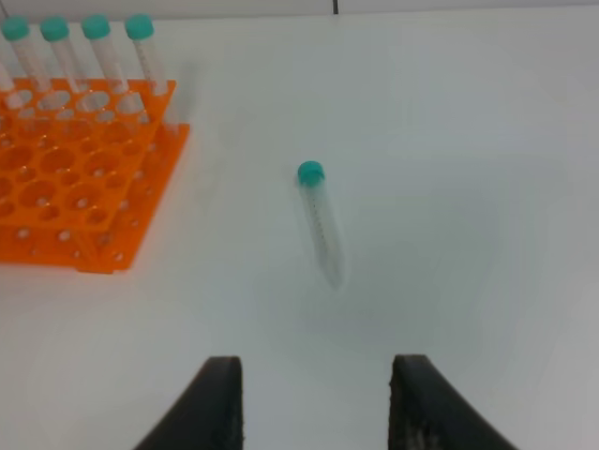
(1) Can you see whether the point at (64,387) or the point at (526,133) is farther from the camera?
Solution: point at (526,133)
(2) Is distance camera to the point at (44,164) smaller than 0.2 m?
Solution: No
(3) Measure the straight-line distance from the point at (80,305) to the point at (355,241). Use m.
Solution: 0.202
